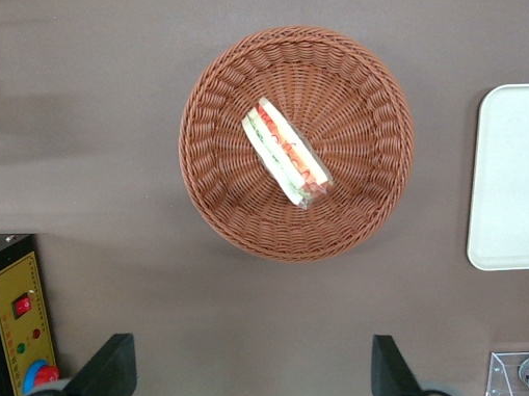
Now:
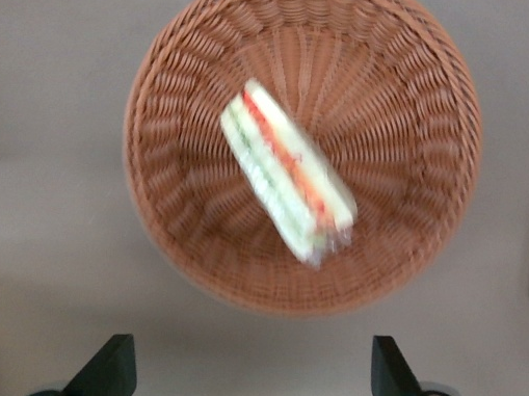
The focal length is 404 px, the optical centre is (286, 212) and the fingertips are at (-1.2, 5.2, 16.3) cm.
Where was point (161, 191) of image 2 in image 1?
[202, 171]
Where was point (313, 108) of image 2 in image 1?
[303, 116]
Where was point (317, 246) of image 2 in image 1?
[305, 199]
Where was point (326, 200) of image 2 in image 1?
[311, 168]
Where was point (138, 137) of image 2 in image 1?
[189, 134]
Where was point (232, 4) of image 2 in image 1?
[252, 50]
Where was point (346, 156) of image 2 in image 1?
[327, 149]
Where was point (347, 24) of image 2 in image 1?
[325, 62]
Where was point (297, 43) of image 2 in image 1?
[293, 74]
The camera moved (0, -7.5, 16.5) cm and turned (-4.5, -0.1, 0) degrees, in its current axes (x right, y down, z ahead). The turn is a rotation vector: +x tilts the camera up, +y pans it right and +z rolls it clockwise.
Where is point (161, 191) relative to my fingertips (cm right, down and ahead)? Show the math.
In image 1: (202, 171)
Lens distortion: small
Corrected for the turn = (202, 171) rotated by (4.5, 0.1, 0) degrees = (202, 139)
Disparity in y = 139 - 191 = -52 px
Pixels from centre = 139 - 212 = -73 px
Depth = (focal length * move down - pixels from centre * move ahead) / disparity = (404 * (-7.5) - (-73) * 16.5) / (-52) = (-3030 - (-1204.5)) / (-52) = -1825.5 / (-52) = 35.1 cm
Right of the camera = (x - centre x) * depth / focal length = (161 - 286) * 35.1 / 404 = -10.9 cm
Down from the camera = (y - centre y) * depth / focal length = (191 - 212) * 35.1 / 404 = -1.8 cm
From the fingertips = (right, down, depth) - fingertips = (-10.9, -1.8, 35.1) - (-1.2, 5.2, 16.3) = (-9.7, -7.0, 18.8) cm
Between the fingers? no
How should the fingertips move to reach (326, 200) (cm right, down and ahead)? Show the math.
In image 1: (311, 168)
Lens distortion: small
Corrected for the turn = (311, 168) rotated by (4.5, 0.1, 0) degrees = (312, 136)
Disparity in y = 136 - 200 = -64 px
Pixels from centre = 136 - 212 = -76 px
Depth = (focal length * move down - pixels from centre * move ahead) / disparity = (404 * (-7.5) - (-76) * 16.5) / (-64) = (-3030 - (-1254)) / (-64) = -1776 / (-64) = 27.8 cm
Right of the camera = (x - centre x) * depth / focal length = (326 - 286) * 27.8 / 404 = 2.8 cm
Down from the camera = (y - centre y) * depth / focal length = (200 - 212) * 27.8 / 404 = -0.8 cm
From the fingertips = (right, down, depth) - fingertips = (2.8, -0.8, 27.8) - (-1.2, 5.2, 16.3) = (4.0, -6.0, 11.5) cm
Between the fingers? no
